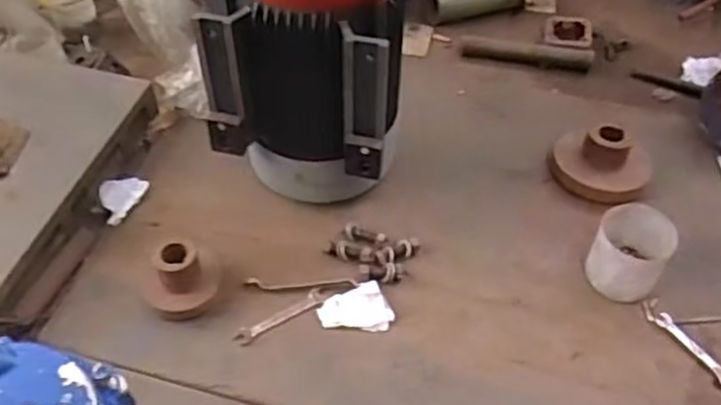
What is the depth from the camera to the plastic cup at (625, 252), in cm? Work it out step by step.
Edges: (653, 207), (601, 295)
Physical size parallel to the image plane ≈ 15.4 cm
Apparent size = sqrt((653 - 601)^2 + (295 - 207)^2) = 102 px
Focal length ≈ 720 px
Depth = focal length * physical size / apparent size = 720 * 15.4 / 102 = 108.7 cm
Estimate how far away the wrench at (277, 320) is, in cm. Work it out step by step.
Edges: (240, 344), (334, 293)
Physical size parallel to the image plane ≈ 15.8 cm
Apparent size = sqrt((334 - 240)^2 + (344 - 293)^2) = 107 px
Depth = focal length * physical size / apparent size = 720 * 15.8 / 107 = 106.3 cm
